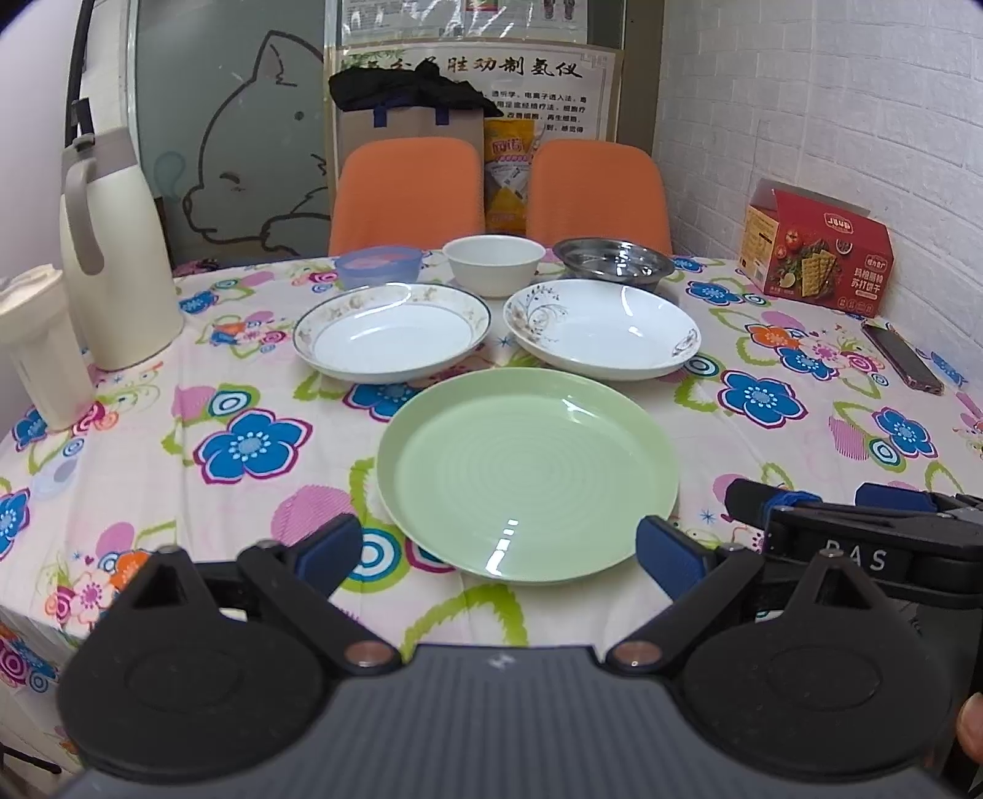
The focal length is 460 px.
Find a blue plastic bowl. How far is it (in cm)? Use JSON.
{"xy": [391, 270], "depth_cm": 45.6}
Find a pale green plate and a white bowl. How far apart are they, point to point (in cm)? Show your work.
Pale green plate: pixel (520, 476), depth ~ 28.3 cm
White bowl: pixel (499, 270), depth ~ 45.9 cm
Offset in the image plane ~ 18.5 cm
Depth offset = 45.9 - 28.3 = 17.6 cm
Distance = sqrt(offset in the image plane**2 + depth offset**2) = sqrt(18.5**2 + 17.6**2) = 25.5 cm
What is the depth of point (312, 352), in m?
0.37
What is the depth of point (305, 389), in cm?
35.0
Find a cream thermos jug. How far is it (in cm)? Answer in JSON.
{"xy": [131, 314], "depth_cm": 35.3}
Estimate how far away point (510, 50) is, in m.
1.13
